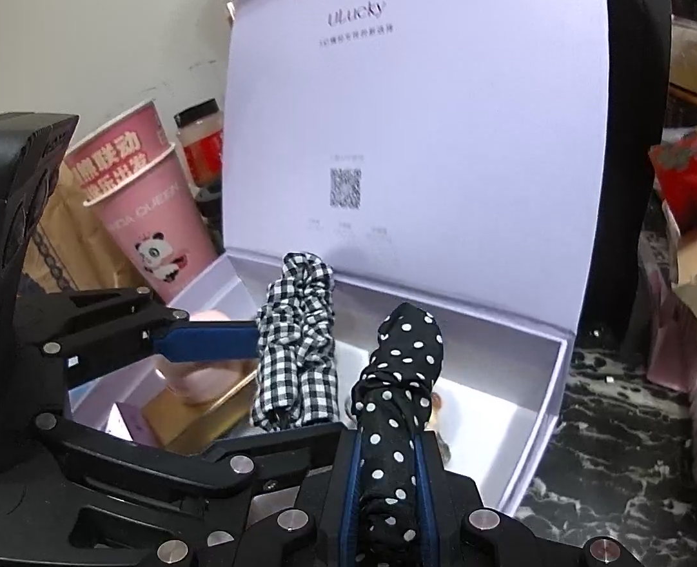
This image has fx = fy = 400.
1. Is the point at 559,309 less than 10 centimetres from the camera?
no
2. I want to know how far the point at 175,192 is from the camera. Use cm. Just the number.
27.9
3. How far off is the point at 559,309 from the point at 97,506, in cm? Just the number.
16.1
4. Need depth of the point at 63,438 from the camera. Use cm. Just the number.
8.4
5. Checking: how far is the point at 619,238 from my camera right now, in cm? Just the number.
14.1
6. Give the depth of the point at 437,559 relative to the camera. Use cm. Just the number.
6.3
